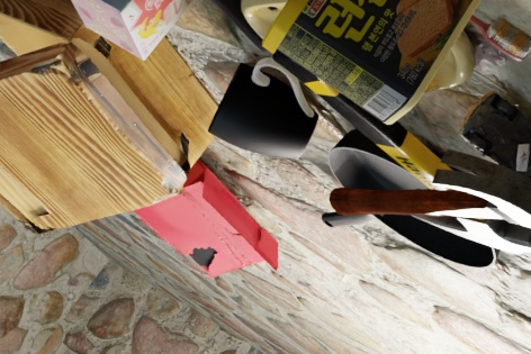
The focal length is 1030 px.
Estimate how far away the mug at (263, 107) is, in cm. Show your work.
Opposite edges: (227, 88), (313, 131)
Actual size ≈ 10.3 cm
Size in the image = √((313 − 227)² + (131 − 88)²) = 96 px
Depth = focal length × actual size ÷ size in the image = 1030 × 10.3 ÷ 96 = 110.5 cm
